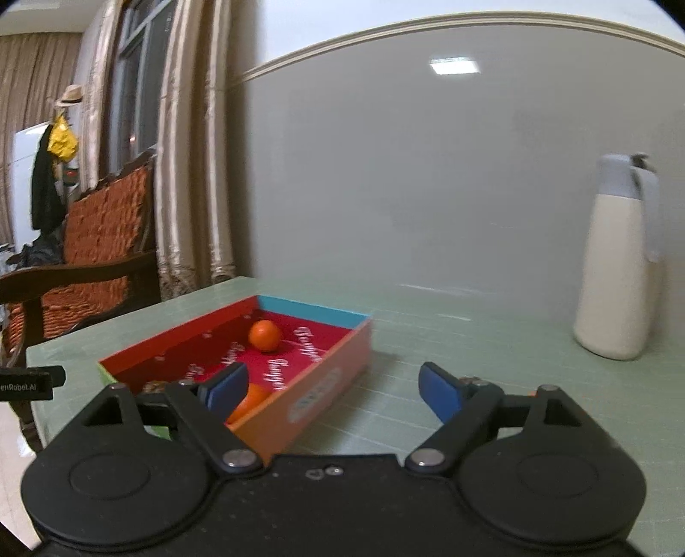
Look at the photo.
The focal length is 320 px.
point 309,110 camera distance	61.0 cm
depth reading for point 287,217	70.6 cm
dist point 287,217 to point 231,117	34.8 cm
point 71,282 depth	58.7 cm
